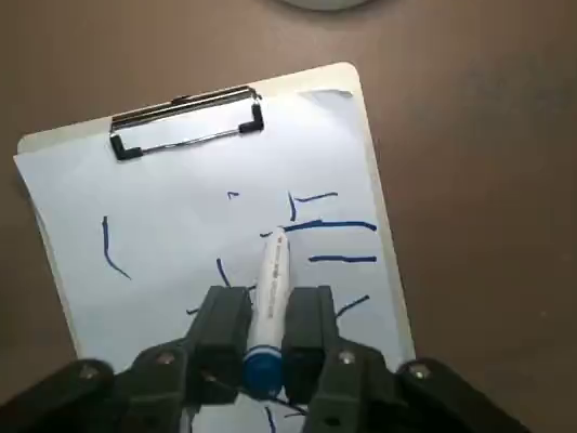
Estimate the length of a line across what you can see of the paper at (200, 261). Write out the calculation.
Actual size ≈ 21.4 cm
Edge pixels: (60, 292), (377, 223)
Size in the image = sqrt((377 - 60)^2 + (292 - 223)^2) = 324 px
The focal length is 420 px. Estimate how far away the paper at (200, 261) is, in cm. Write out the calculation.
Depth = focal length * actual size / size in the image = 420 * 21.4 / 324 = 27.7 cm
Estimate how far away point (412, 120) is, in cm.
26.5
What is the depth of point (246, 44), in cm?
26.1
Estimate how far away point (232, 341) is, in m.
0.112
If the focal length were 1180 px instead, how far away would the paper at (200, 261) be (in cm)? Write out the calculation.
Depth = focal length * actual size / size in the image = 1180 * 21.4 / 324 = 77.9 cm
